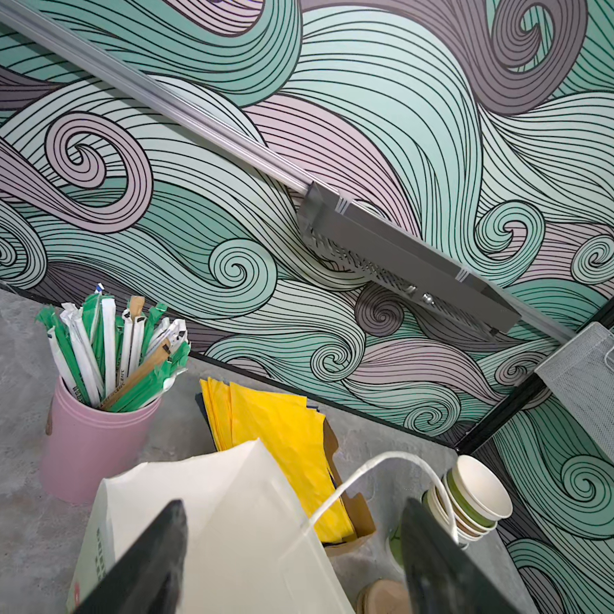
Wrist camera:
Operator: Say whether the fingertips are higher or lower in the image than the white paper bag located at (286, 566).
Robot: higher
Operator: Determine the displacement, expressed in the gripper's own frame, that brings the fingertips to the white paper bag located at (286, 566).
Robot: 0.3 centimeters to the left, then 15.5 centimeters down, then 7.4 centimeters forward
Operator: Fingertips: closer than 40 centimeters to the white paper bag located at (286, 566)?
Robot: yep
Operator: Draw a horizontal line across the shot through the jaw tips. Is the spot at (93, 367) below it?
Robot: nope
